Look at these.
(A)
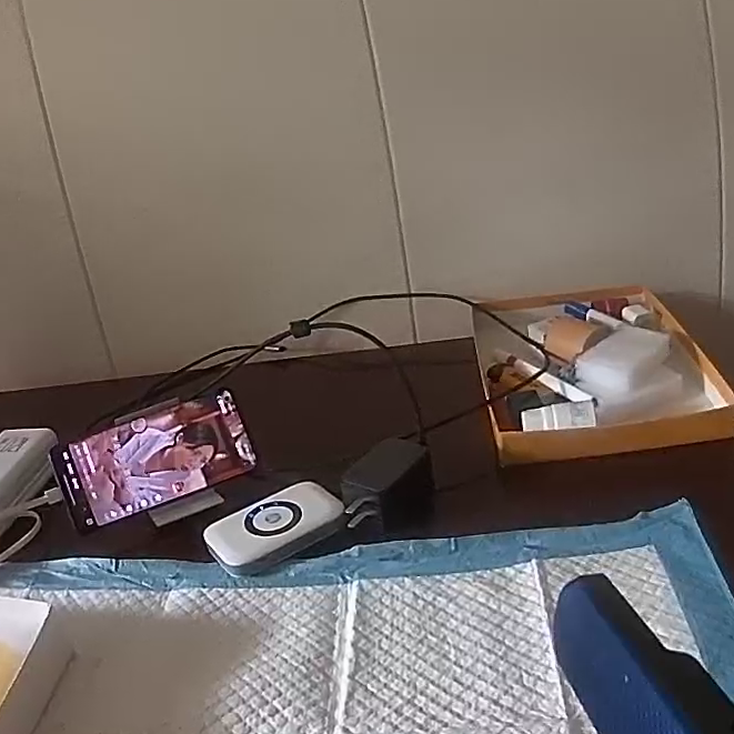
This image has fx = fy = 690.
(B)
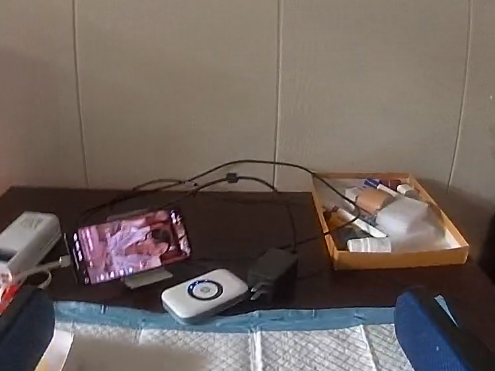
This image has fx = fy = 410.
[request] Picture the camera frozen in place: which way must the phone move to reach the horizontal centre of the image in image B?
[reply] right
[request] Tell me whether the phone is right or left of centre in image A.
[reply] left
